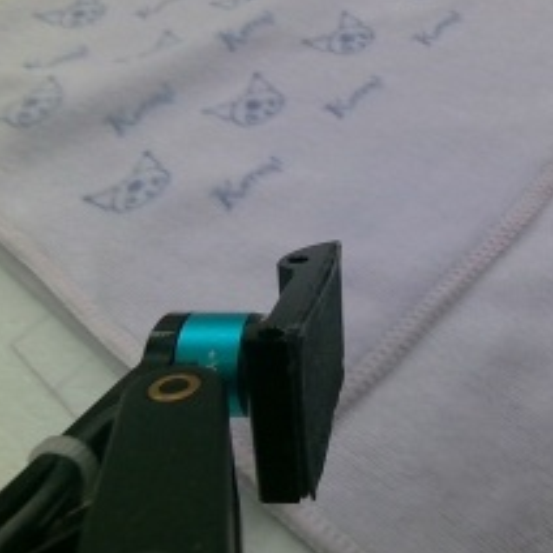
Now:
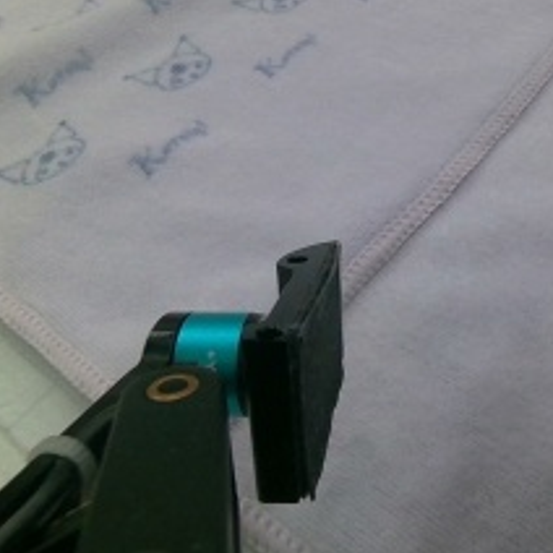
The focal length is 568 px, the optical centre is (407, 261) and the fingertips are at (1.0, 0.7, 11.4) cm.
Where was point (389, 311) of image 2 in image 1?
[455, 350]
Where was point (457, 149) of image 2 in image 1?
[517, 197]
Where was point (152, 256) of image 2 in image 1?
[233, 286]
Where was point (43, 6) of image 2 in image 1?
[125, 38]
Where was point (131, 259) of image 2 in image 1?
[215, 288]
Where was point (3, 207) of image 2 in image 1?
[96, 232]
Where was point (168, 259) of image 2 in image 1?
[248, 290]
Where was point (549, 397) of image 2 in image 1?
out of view
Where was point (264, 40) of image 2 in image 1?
[333, 81]
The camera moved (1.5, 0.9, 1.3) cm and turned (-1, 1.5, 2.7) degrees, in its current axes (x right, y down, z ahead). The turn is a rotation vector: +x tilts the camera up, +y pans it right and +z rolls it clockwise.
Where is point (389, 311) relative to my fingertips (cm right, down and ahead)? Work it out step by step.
Same point in image 1: (455, 350)
Lens distortion: small
Without the rotation = (455, 350) rotated by (1, -1.5, -2.7) degrees = (444, 338)
Parallax in x = 444 − 389 = 55 px
Pixels from centre = 444 − 407 = 37 px
Depth = (focal length × move right − pixels from centre × move ahead) / parallax = (568 × 1.5 − 37 × 1.3) / 55 = (852 − 48.1) / 55 = 803.9 / 55 = 14.6 cm
Right of the camera = (x − centre x) × depth / focal length = (389 − 407) × 14.6 / 568 = -0.5 cm
Down from the camera = (y − centre y) × depth / focal length = (311 − 261) × 14.6 / 568 = 1.3 cm
From the fingertips = (right, down, depth) − fingertips = (-0.5, 1.3, 14.6) − (1.0, 0.7, 11.4) = (-1.5, 0.6, 3.2) cm
Would the fingertips close on that exact spot? no
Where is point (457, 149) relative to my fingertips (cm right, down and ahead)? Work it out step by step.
Same point in image 1: (517, 197)
Lens distortion: small
Without the rotation = (517, 197) rotated by (1, -1.5, -2.7) degrees = (499, 183)
Parallax in x = 499 − 457 = 42 px
Pixels from centre = 499 − 407 = 92 px
Depth = (focal length × move right − pixels from centre × move ahead) / parallax = (568 × 1.5 − 92 × 1.3) / 42 = (852 − 119.6) / 42 = 732.4 / 42 = 17.4 cm
Right of the camera = (x − centre x) × depth / focal length = (457 − 407) × 17.4 / 568 = 1.5 cm
Down from the camera = (y − centre y) × depth / focal length = (149 − 261) × 17.4 / 568 = -3.4 cm
From the fingertips = (right, down, depth) − fingertips = (1.5, -3.4, 17.4) − (1.0, 0.7, 11.4) = (0.5, -4.1, 6.0) cm
Would the fingertips close on that exact spot? no
